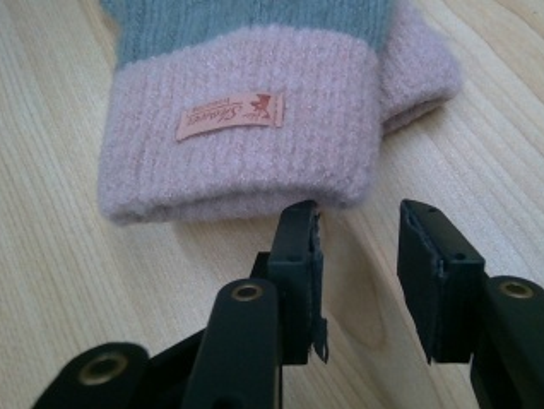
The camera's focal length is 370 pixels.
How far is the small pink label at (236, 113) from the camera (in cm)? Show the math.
Actual size ≈ 3.1 cm
Endpoints: (179, 122), (282, 106)
Apparent size = √((282 − 179)² + (122 − 106)²) = 104 px
Distance = focal length × actual size ÷ apparent size = 370 × 3.1 ÷ 104 = 11.0 cm
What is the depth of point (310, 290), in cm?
7.1
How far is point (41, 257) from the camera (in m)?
0.129
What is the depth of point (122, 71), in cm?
12.1
